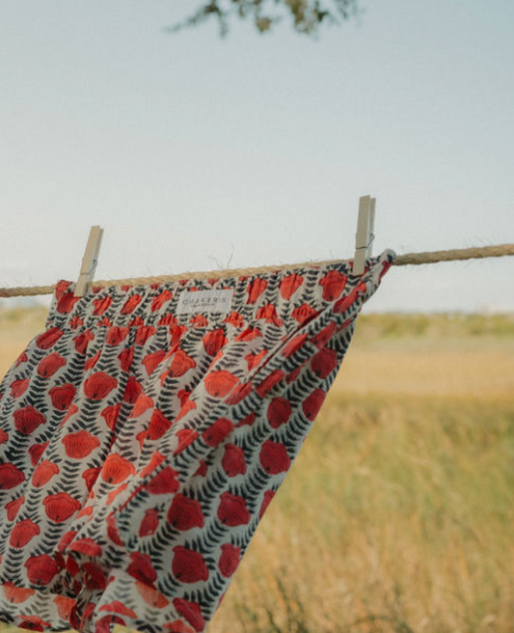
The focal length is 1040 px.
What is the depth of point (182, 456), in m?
0.83
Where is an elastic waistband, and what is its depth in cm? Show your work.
Location: (243, 296)
Opposite edges: (49, 314), (393, 259)
Span in the image = sqrt((393 - 49)^2 + (314 - 259)^2) = 348 px
Actual span ≈ 32.9 cm
Depth = focal length * actual span / span in the image = 1040 * 32.9 / 348 = 98.3 cm
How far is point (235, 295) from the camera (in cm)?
95.0
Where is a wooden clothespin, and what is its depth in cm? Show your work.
Location: (364, 233)
Opposite edges: (359, 274), (368, 196)
Span in the image = sqrt((368 - 359)^2 + (274 - 196)^2) = 79 px
Actual span ≈ 6.8 cm
Depth = focal length * actual span / span in the image = 1040 * 6.8 / 79 = 89.5 cm
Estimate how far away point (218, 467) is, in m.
0.85
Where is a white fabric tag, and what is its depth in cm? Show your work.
Location: (204, 301)
Opposite edges: (176, 305), (231, 298)
Span in the image = sqrt((231 - 176)^2 + (305 - 298)^2) = 55 px
Actual span ≈ 5.1 cm
Depth = focal length * actual span / span in the image = 1040 * 5.1 / 55 = 96.4 cm
